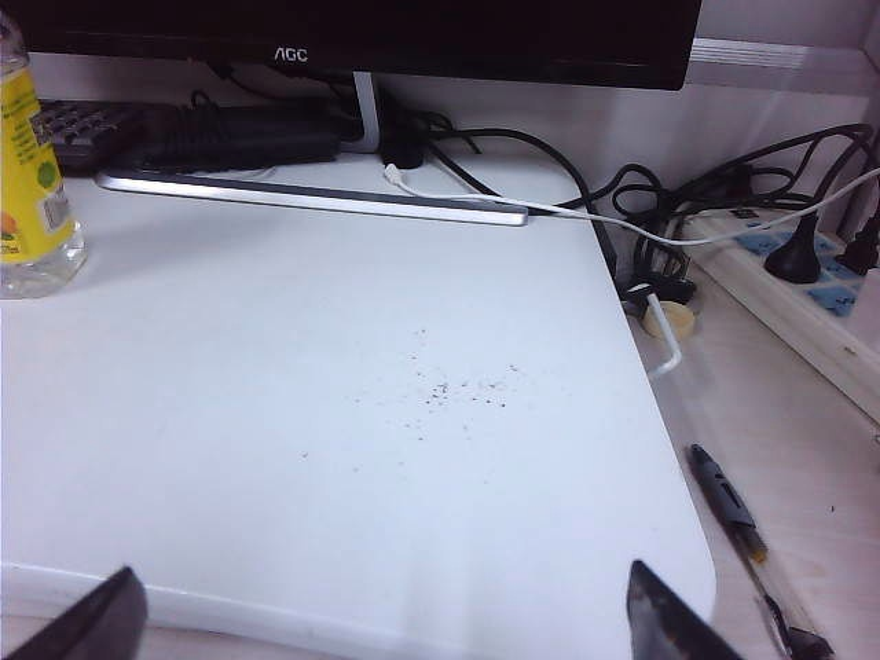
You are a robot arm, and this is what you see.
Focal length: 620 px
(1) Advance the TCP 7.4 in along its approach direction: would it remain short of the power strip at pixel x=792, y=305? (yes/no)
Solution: Yes.
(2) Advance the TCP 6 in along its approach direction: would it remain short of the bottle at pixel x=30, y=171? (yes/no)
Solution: Yes.
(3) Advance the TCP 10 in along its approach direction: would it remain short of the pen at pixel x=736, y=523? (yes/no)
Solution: No.
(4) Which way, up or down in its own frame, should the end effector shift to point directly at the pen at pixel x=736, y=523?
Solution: Down.
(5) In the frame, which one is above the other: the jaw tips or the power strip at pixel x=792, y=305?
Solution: The power strip at pixel x=792, y=305.
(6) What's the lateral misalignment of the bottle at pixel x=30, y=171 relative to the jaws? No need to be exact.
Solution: Left 20 cm.
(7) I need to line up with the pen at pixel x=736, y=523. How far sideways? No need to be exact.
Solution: Right 14 cm.
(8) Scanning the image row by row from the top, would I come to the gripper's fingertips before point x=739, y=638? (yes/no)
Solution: Yes.
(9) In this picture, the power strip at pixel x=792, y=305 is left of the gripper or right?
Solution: Right.
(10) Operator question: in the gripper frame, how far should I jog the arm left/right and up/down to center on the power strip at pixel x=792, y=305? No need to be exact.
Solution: Right 23 cm, then down 12 cm.
